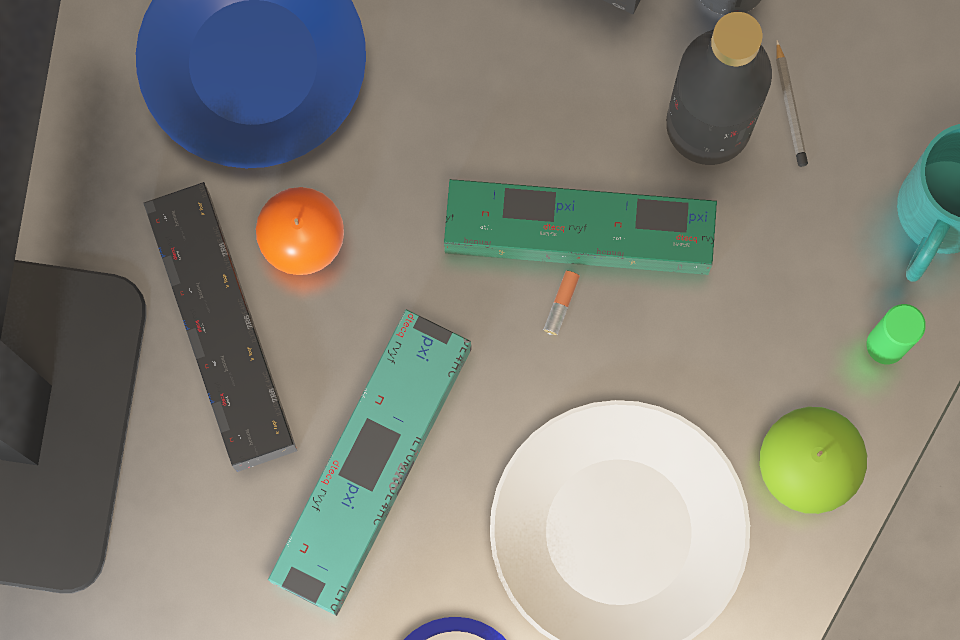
**Question:** The box @ [580, 227] is how far from the plate @ [620, 525]? (in meters)
**Answer:** 0.20 meters.

**Question:** How much distance separates the camera from the box @ [580, 227]? (in meters)
**Answer:** 1.88 meters.

**Question:** what length is the box @ [580, 227]
(in meters)
**Answer:** 0.18 meters.

